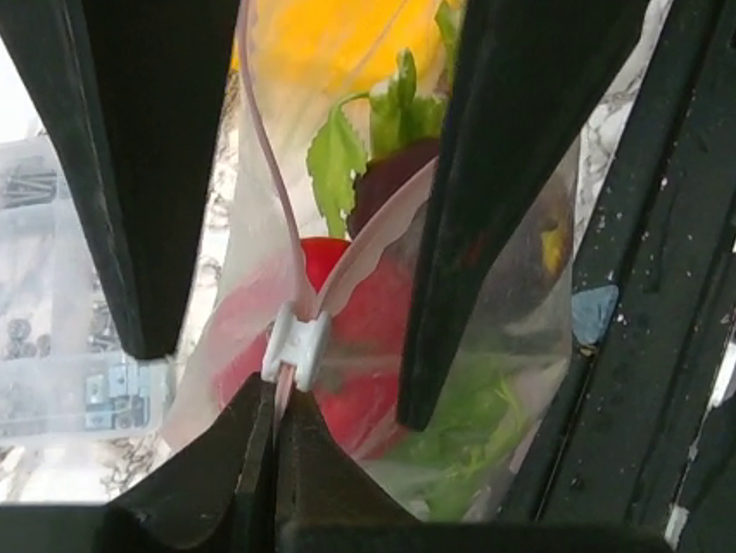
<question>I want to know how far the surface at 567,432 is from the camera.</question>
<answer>39.1cm</answer>
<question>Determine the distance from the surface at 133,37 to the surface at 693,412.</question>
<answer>37.5cm</answer>
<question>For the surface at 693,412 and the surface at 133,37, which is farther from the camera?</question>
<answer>the surface at 693,412</answer>
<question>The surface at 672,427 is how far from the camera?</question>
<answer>38.2cm</answer>
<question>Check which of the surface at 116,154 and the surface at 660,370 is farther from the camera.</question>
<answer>the surface at 660,370</answer>
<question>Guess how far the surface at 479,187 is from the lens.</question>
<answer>8.3cm</answer>
